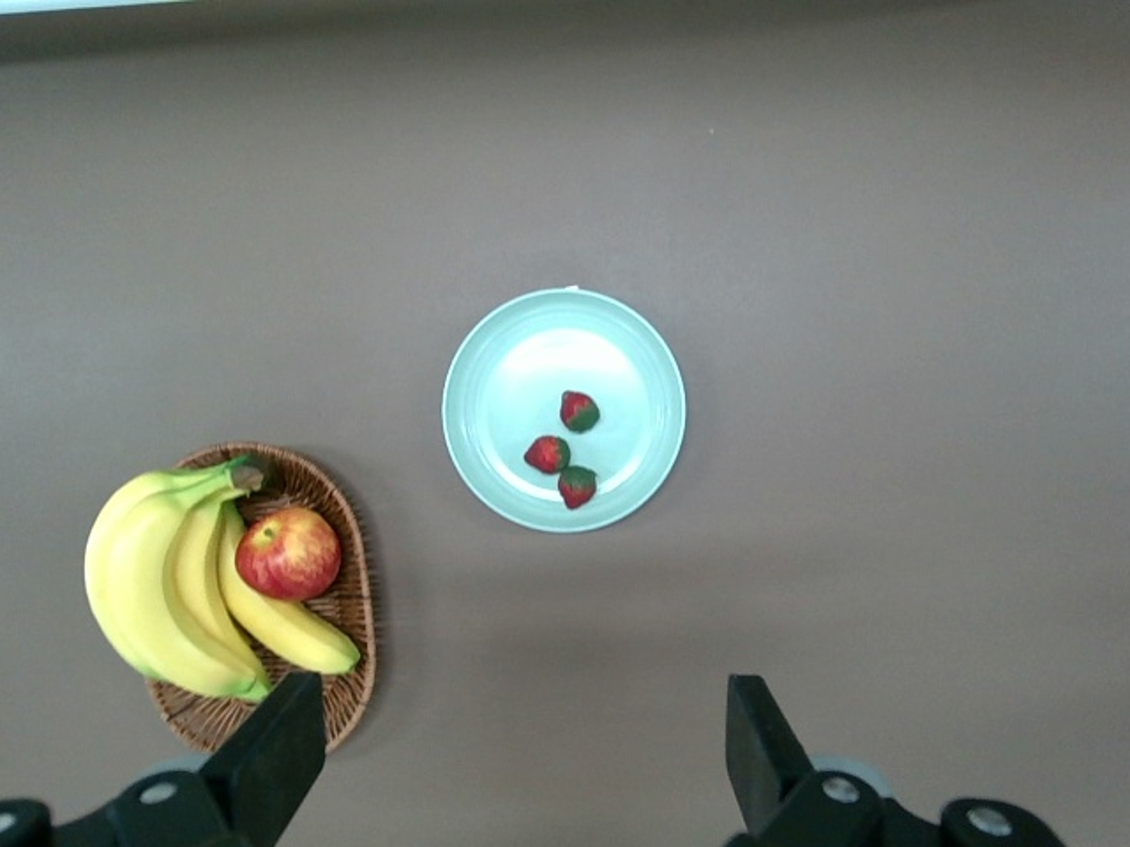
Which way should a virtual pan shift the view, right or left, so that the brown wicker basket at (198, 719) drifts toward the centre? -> Left.
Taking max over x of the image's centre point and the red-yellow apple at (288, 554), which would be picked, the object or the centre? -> The centre.
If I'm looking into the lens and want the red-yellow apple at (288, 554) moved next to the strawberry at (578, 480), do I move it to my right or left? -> Left.
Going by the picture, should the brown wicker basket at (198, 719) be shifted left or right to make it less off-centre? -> Right.
